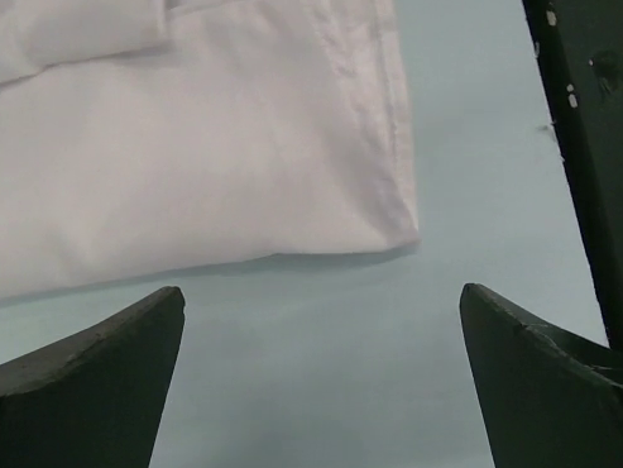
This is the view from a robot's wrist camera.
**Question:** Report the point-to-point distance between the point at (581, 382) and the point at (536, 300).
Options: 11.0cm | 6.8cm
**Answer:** 11.0cm

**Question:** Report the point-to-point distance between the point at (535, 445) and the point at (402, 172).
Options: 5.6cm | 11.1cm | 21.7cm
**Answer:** 11.1cm

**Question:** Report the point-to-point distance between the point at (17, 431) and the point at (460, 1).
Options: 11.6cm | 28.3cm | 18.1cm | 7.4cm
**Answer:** 18.1cm

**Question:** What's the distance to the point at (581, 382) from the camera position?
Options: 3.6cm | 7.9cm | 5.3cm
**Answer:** 7.9cm

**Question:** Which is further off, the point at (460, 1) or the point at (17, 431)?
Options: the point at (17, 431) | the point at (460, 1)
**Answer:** the point at (460, 1)

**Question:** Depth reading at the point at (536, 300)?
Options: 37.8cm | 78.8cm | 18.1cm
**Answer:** 18.1cm

